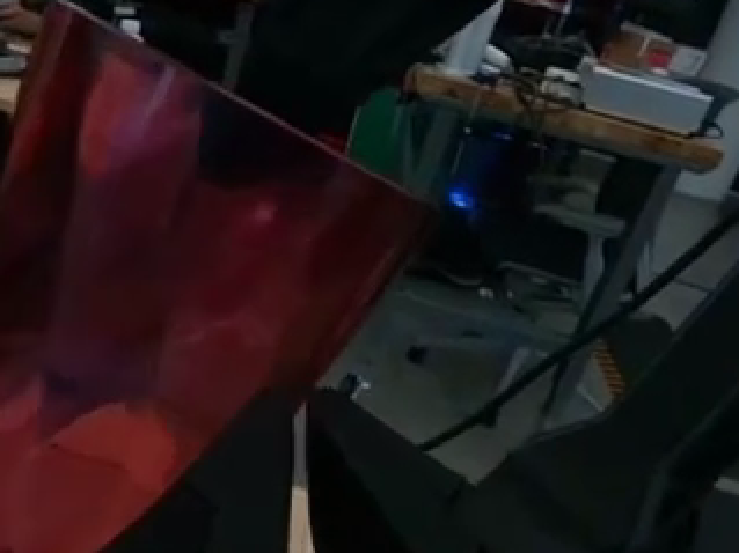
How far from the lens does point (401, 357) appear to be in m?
2.704

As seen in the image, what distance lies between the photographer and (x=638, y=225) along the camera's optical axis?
2.077 m

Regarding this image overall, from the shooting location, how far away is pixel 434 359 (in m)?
2.750

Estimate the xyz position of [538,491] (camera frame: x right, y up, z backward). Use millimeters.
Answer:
(69, -91, -328)

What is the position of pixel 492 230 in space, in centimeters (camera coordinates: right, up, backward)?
(38.5, 14.9, -254.8)

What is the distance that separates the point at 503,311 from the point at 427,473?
2.326 m

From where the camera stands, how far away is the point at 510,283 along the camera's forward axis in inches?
95.21

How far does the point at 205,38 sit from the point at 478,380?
2.025 m

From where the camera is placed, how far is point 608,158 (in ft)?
8.100

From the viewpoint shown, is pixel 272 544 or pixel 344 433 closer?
pixel 272 544

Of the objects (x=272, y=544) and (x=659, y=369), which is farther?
(x=659, y=369)

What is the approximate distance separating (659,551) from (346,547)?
0.879 feet

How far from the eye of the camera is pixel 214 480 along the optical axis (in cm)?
7.3

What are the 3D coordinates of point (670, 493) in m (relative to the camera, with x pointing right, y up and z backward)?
(0.118, -0.087, -0.319)

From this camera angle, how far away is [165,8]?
353.5 cm

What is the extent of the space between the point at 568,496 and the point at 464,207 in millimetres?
2306

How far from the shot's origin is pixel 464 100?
1.988 metres

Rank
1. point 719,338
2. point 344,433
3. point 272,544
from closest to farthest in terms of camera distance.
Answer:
point 272,544, point 344,433, point 719,338

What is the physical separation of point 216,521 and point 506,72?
2.125 meters

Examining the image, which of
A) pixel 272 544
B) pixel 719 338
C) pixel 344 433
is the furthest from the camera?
pixel 719 338

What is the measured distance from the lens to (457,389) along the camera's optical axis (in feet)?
8.534

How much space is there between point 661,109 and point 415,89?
0.595 meters

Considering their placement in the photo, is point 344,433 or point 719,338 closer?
point 344,433
